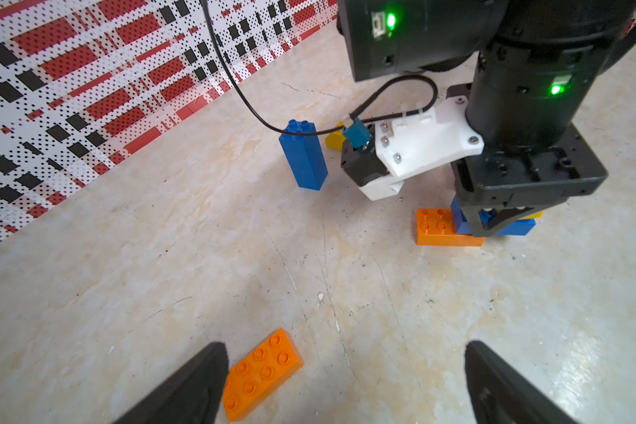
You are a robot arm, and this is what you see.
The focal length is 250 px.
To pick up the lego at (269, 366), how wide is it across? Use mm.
34
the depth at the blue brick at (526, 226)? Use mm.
222
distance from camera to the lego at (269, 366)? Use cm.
19.9
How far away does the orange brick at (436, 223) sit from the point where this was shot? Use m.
0.251
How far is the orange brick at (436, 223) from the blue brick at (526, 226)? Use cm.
7.6
